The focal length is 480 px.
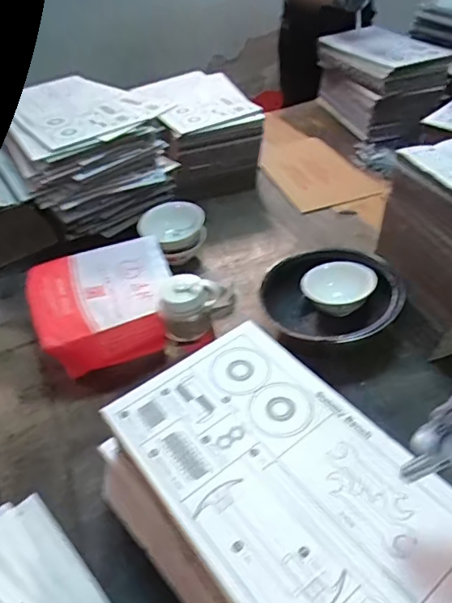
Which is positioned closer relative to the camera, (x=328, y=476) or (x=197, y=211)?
(x=328, y=476)

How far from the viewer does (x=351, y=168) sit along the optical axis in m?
1.375

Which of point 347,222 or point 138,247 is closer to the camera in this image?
point 138,247

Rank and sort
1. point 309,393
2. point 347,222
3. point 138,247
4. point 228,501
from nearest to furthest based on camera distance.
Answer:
point 228,501 < point 309,393 < point 138,247 < point 347,222

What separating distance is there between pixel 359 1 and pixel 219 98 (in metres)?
0.599

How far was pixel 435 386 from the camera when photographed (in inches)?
31.64

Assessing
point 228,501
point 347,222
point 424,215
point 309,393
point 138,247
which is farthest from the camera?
point 347,222

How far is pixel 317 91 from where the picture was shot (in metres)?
1.840

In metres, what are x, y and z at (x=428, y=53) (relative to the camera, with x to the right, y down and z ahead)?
(0.664, -0.816, 1.584)

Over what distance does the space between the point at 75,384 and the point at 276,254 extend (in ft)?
1.747

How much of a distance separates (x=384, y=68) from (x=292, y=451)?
1342 mm

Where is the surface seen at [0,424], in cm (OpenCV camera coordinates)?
(-38.3, 20.8, 81.8)

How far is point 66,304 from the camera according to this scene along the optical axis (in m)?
0.855

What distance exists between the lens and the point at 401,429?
79.0 cm

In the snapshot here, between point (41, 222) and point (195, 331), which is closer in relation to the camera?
point (195, 331)

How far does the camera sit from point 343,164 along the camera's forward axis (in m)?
1.392

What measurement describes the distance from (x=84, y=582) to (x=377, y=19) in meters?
2.356

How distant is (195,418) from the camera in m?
0.557

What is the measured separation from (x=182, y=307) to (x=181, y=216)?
42.4 centimetres

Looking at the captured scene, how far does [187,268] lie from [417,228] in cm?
51.8

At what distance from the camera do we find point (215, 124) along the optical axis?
1.229 meters

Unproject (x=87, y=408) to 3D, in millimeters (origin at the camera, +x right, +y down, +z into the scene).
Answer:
(-236, 182, 824)

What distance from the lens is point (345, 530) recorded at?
0.452 metres
